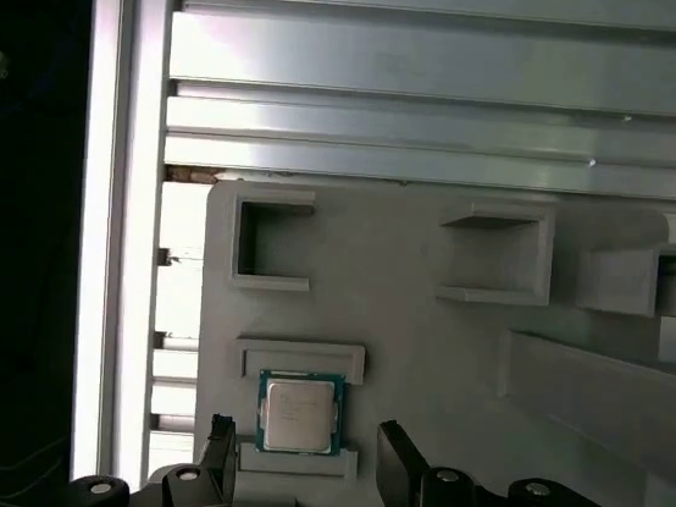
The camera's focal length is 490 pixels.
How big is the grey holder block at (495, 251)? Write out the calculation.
True size: about 3.8 cm
Endpoints: (492, 301), (498, 203)
Apparent size = sqrt((498 - 492)^2 + (301 - 203)^2) = 98 px
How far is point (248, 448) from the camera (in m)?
0.218
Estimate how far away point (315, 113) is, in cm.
22.9
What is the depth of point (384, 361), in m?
0.226
